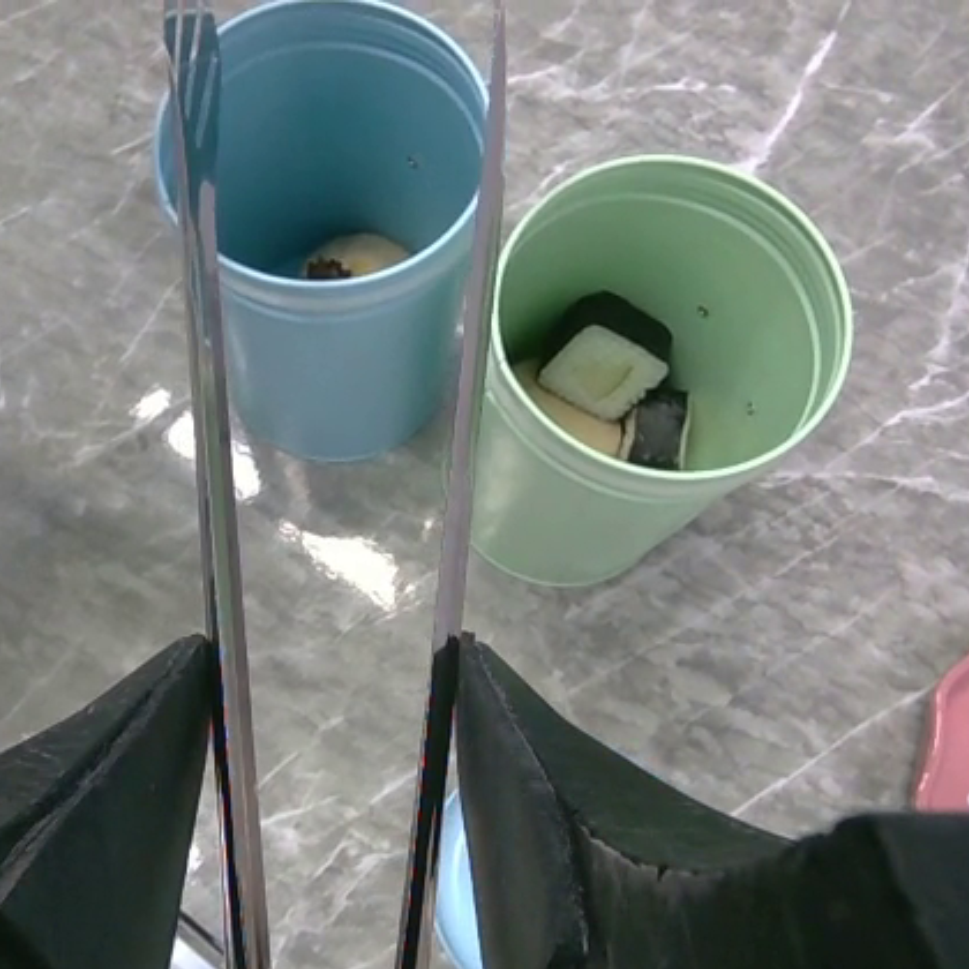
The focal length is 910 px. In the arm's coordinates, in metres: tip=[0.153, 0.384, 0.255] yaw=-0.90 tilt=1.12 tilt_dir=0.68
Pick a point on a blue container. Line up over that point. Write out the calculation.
Blue container: pixel (351, 104)
Where the gripper would land: (366, 730)
Error right in the image: about -0.002 m
Error up in the image: about 0.216 m
Image right, in the arm's axes = (cos(yaw), sin(yaw)) = (cos(-0.90), sin(-0.90)) = (0.622, -0.783)
Image up, in the arm's axes = (-sin(yaw), cos(yaw)) = (0.783, 0.622)
Move = error right * image right + error up * image up = -0.002 * (0.622, -0.783) + 0.216 * (0.783, 0.622) = (0.168, 0.136) m
Target = tip + move = (0.153, 0.384) + (0.168, 0.136) = (0.321, 0.520) m
Length of the move = sqrt(0.168^2 + 0.136^2) = 0.216 m
Lined up already (within 0.02 m)? 0.216 >= 0.02, so no
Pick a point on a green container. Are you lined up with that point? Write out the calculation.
Green container: pixel (700, 243)
Where the gripper would land: (366, 730)
Error right in the image: about 0.116 m
Error up in the image: about 0.154 m
Image right, in the arm's axes = (cos(yaw), sin(yaw)) = (cos(-0.90), sin(-0.90)) = (0.622, -0.783)
Image up, in the arm's axes = (-sin(yaw), cos(yaw)) = (0.783, 0.622)
Move = error right * image right + error up * image up = 0.116 * (0.622, -0.783) + 0.154 * (0.783, 0.622) = (0.193, 0.005) m
Target = tip + move = (0.153, 0.384) + (0.193, 0.005) = (0.346, 0.389) m
Length of the move = sqrt(0.193^2 + 0.005^2) = 0.193 m
Lined up (within 0.02 m)? 0.193 >= 0.02, so no
